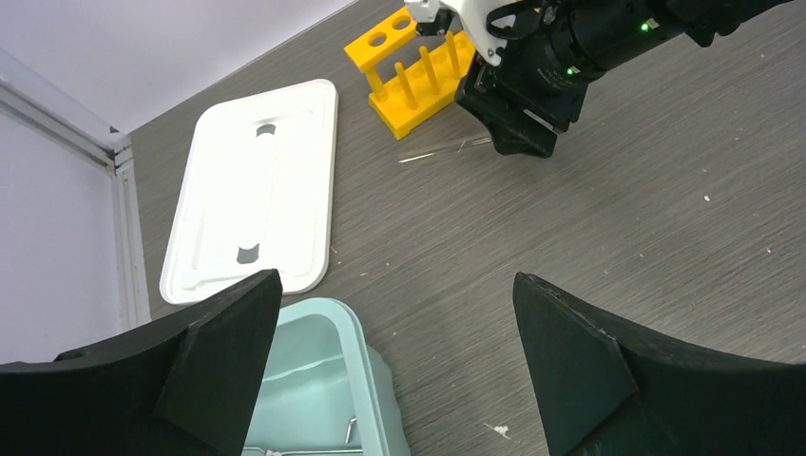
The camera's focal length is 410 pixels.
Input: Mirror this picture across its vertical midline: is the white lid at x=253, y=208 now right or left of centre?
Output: Right
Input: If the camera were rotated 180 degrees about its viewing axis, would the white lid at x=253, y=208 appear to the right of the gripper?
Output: Yes
